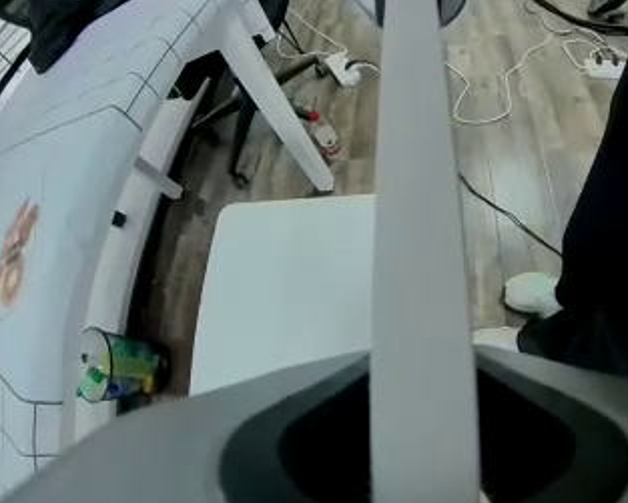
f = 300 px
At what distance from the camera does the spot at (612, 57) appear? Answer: 720 millimeters
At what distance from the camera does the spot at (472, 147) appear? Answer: 912 millimeters
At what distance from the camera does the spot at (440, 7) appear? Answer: 106 millimeters
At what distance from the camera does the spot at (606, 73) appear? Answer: 732 millimeters
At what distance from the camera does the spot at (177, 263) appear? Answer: 1245 millimeters
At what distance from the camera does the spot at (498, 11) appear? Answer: 1051 millimeters
